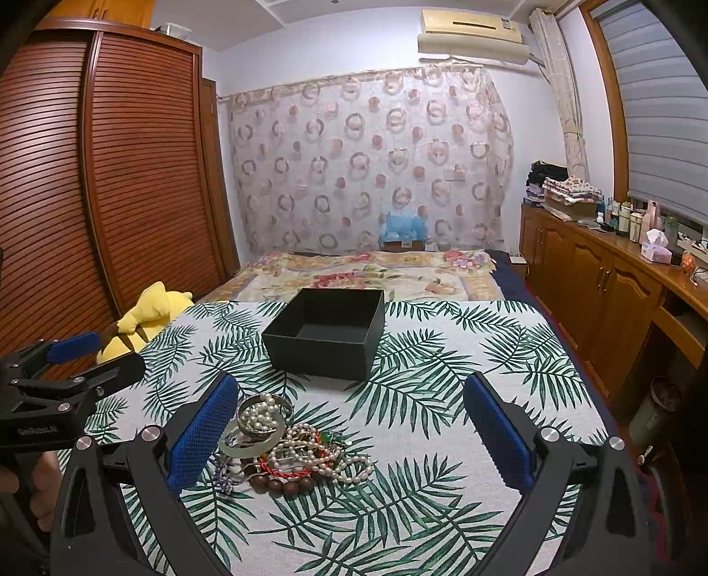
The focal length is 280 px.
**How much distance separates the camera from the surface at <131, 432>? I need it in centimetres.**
22.8 centimetres

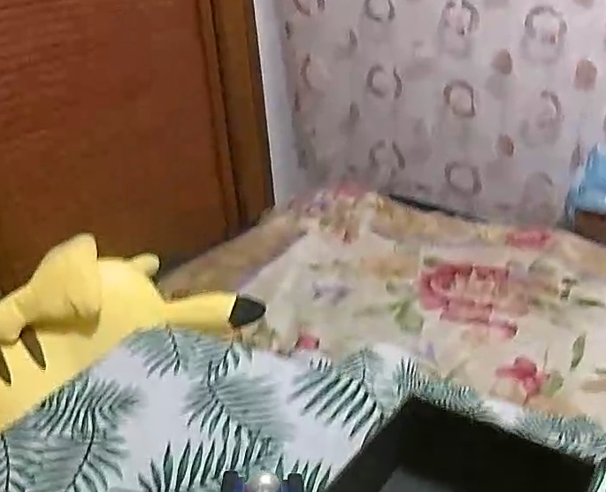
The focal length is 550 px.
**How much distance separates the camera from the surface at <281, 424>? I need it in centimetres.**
39.3 centimetres

